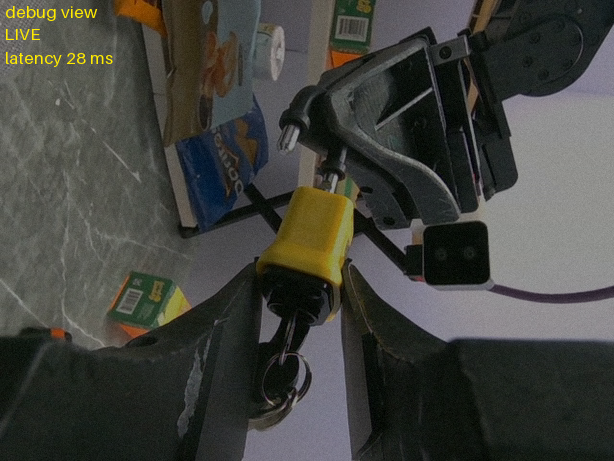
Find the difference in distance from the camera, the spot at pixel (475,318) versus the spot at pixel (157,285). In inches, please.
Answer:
That's about 7 inches.
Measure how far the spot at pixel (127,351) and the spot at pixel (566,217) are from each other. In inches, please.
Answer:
38 inches or so.
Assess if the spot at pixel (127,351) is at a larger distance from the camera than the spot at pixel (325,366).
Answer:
no
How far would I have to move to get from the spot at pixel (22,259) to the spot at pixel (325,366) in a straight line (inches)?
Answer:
Looks like 20 inches.
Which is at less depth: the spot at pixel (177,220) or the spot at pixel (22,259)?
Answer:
The spot at pixel (22,259) is the nearer one.
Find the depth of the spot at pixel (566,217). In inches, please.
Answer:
32 inches.
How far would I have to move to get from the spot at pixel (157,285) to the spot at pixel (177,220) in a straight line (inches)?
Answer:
Close to 6 inches.
